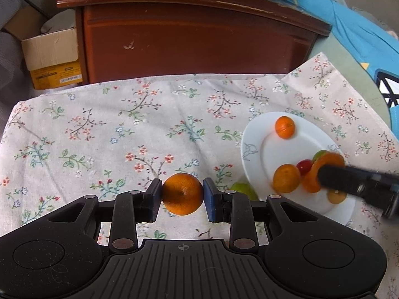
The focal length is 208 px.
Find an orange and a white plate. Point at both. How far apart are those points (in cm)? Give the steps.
Orange: pixel (182, 194), depth ~ 14.2 cm
White plate: pixel (250, 163), depth ~ 23.5 cm
Difference in the image plane ~ 7.9 cm
Depth difference = 23.5 - 14.2 = 9.3 cm
Distance = sqrt(difference in the image plane**2 + depth difference**2) = sqrt(7.9**2 + 9.3**2) = 12.2 cm
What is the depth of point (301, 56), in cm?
37.6
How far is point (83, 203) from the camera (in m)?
0.09
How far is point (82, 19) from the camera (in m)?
0.22
